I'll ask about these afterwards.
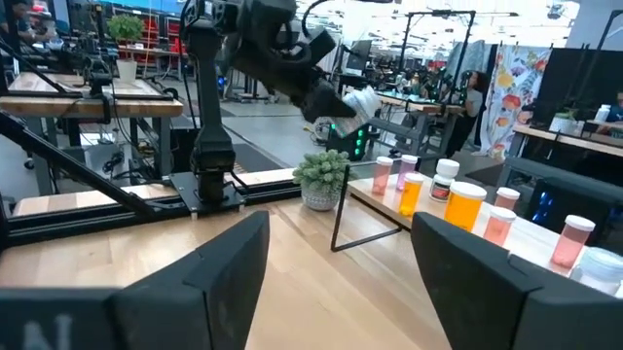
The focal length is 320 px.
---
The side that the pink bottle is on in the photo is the right.
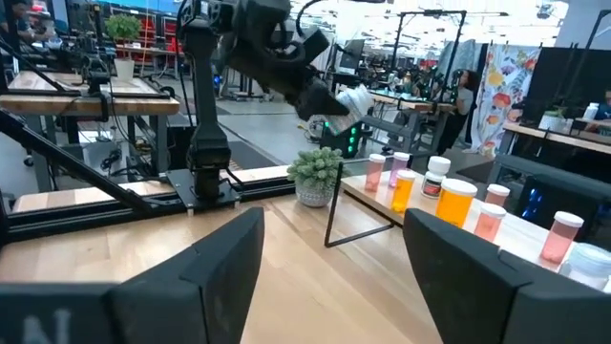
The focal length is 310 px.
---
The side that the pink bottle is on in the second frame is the right.
